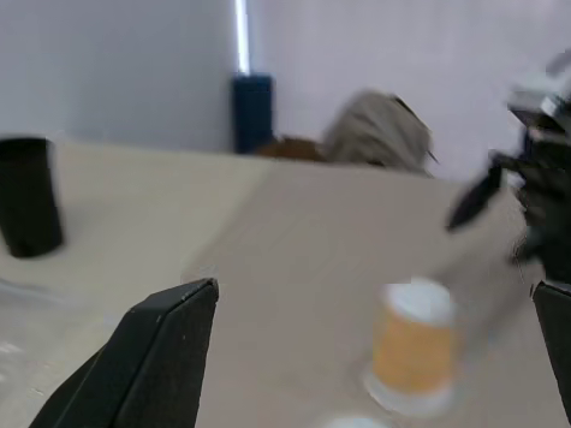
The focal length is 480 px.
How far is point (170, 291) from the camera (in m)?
0.085
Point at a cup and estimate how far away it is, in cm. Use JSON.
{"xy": [410, 375], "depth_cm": 33.6}
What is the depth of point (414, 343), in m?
0.326
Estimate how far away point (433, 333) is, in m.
0.319
